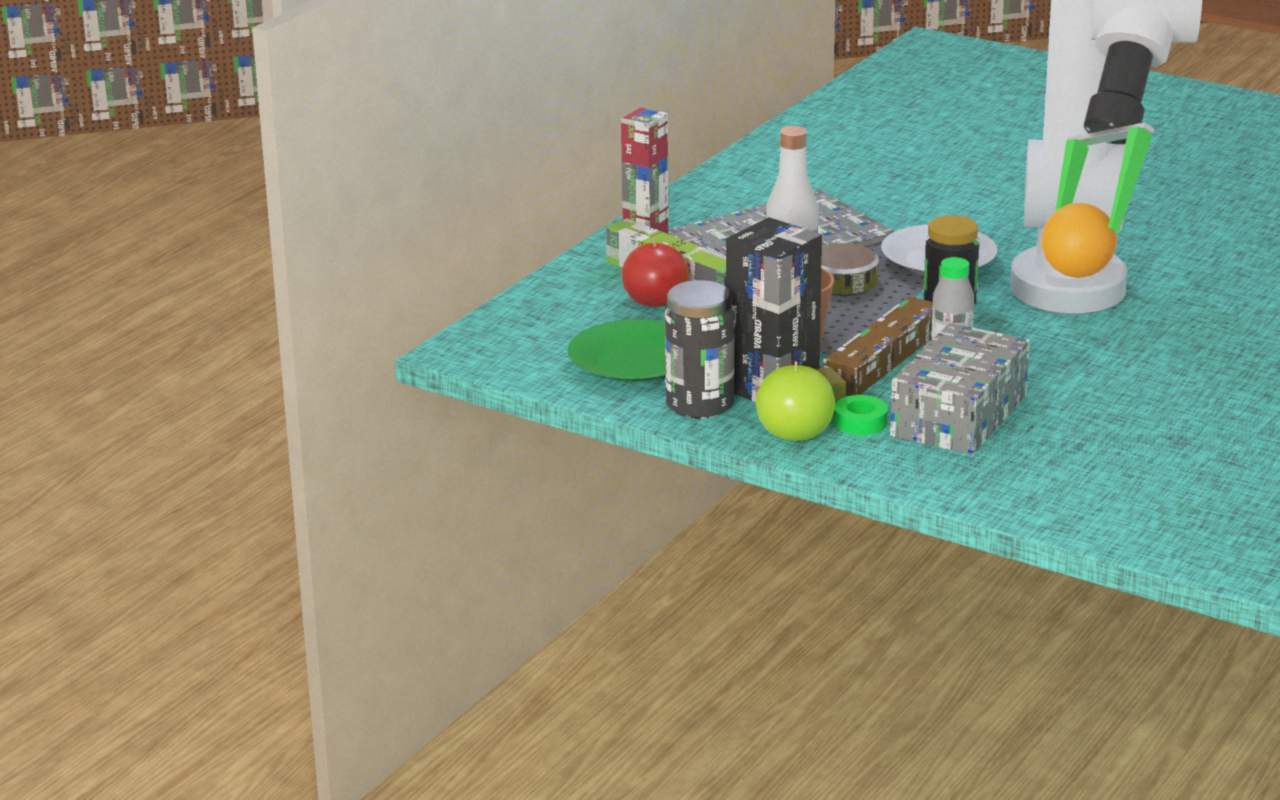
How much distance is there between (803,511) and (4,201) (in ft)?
6.482

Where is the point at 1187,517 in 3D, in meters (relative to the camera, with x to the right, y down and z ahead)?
(0.556, 0.119, 2.691)

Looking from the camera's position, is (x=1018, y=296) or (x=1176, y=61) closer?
(x=1018, y=296)

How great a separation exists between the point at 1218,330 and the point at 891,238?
0.428 meters

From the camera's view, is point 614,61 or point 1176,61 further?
point 1176,61

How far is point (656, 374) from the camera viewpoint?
2.969m

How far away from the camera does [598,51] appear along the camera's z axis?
3.527 meters

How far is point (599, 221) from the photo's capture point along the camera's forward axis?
3.635 m

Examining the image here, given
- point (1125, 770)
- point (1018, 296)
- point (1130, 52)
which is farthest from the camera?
point (1125, 770)

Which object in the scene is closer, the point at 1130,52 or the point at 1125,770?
the point at 1130,52

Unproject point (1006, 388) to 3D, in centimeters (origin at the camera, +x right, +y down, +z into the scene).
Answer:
(39.7, -1.2, 286.6)

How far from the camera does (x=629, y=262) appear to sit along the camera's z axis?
312.1 cm

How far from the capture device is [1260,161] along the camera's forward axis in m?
3.522

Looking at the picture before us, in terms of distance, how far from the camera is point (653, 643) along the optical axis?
3786 millimetres

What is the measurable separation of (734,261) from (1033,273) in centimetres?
45.0

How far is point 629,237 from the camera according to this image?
126.65 inches

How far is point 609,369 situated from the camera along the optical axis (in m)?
2.996

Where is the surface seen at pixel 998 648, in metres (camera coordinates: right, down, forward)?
(0.509, 0.353, 3.762)

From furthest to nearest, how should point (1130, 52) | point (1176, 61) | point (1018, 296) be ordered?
point (1176, 61) → point (1018, 296) → point (1130, 52)

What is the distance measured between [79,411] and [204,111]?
52.01 inches

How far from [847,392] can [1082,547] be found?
0.395 metres

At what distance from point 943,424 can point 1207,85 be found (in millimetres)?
1176

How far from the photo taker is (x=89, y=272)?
494.5 centimetres
